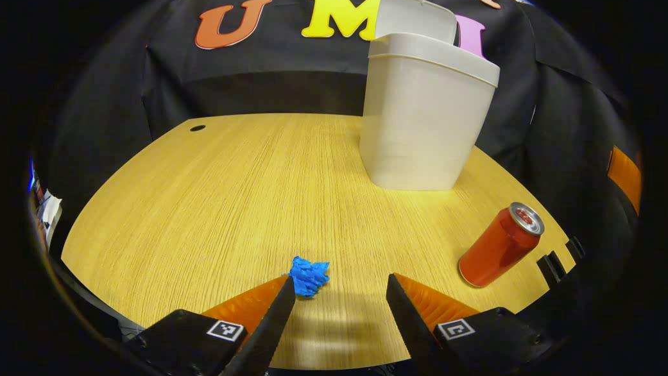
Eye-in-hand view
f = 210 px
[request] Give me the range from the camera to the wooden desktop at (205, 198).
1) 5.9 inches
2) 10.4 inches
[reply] 2)
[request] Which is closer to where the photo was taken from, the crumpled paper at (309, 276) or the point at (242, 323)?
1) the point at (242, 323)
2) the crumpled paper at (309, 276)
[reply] 1)
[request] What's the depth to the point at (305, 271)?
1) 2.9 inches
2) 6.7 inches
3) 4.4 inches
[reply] 2)
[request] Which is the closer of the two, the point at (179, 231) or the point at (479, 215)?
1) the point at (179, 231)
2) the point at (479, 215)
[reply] 1)
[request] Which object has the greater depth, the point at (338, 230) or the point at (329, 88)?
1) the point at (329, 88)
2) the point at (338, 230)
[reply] 1)
